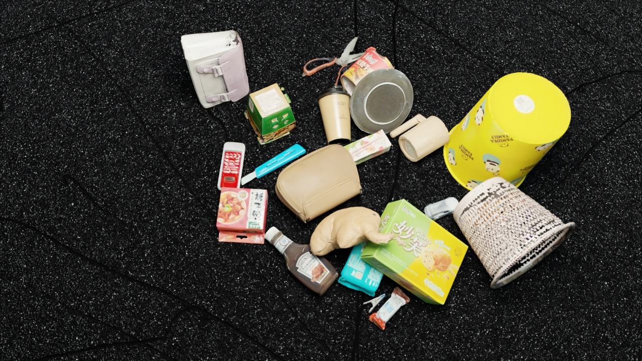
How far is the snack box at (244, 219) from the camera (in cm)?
112.0
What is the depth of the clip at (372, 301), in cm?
106.8
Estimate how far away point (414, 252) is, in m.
1.024
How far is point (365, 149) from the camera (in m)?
1.181
